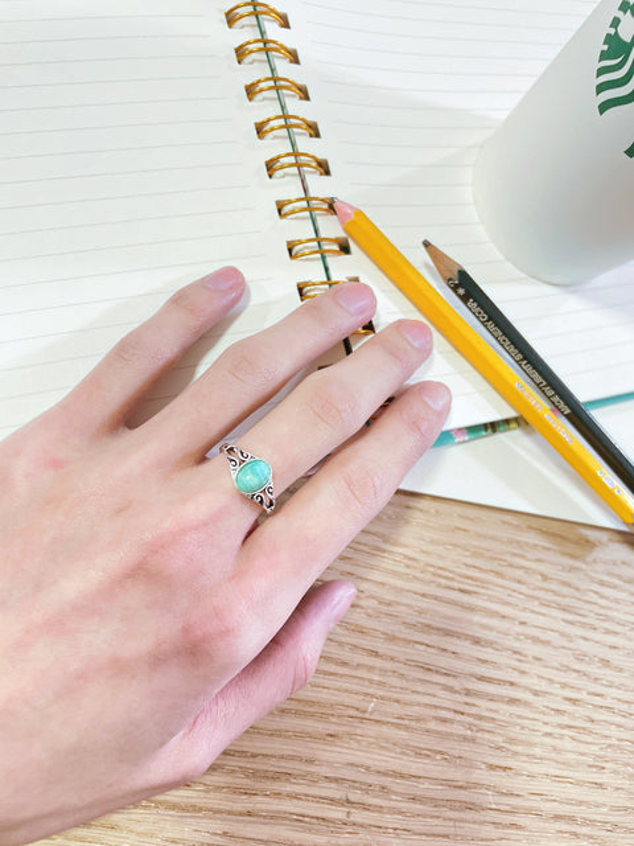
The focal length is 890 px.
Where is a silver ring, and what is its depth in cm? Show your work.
Location: (251, 476)
Edge pixels: (226, 443), (274, 508)
Span in the image = sqrt((274 - 226)^2 + (508 - 443)^2) = 81 px
Actual span ≈ 1.8 cm
Depth = focal length * actual span / span in the image = 890 * 1.8 / 81 = 19.8 cm
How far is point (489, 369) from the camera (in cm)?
22.3
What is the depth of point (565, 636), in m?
0.224
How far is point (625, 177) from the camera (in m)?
0.192
